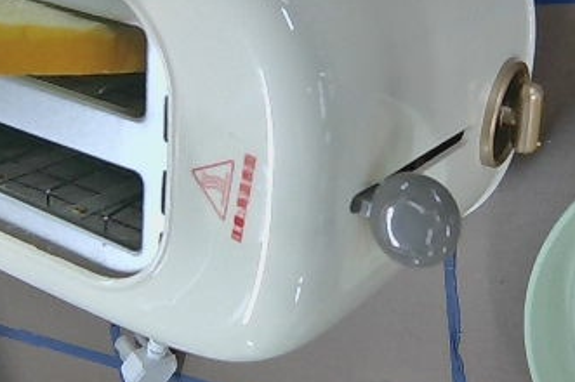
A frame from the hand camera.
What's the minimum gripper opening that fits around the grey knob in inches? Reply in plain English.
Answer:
0.9 in, roughly.
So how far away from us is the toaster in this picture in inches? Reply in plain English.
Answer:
Depth: 7.9 in.
